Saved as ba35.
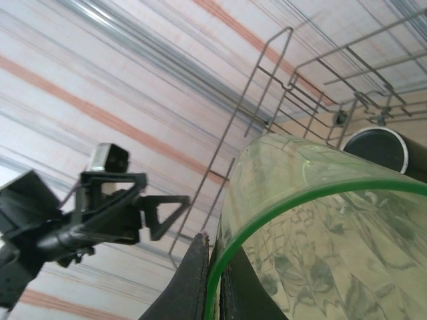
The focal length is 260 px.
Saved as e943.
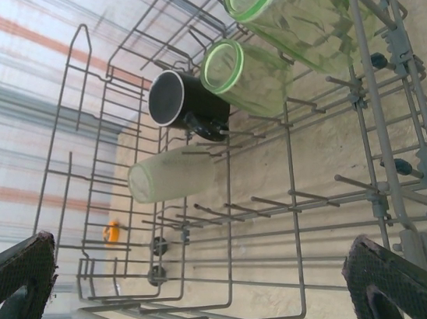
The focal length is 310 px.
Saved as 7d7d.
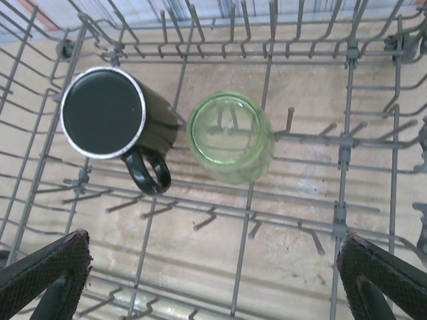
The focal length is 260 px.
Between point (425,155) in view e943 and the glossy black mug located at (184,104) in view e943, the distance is 27.0 cm.
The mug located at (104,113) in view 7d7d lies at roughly 22.6 cm from the camera.
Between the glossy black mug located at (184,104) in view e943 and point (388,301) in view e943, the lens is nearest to point (388,301) in view e943.
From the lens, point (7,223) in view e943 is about 76.6 cm away.
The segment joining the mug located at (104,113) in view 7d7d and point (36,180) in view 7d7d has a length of 17.4 cm.
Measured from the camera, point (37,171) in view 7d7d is 31.6 cm away.
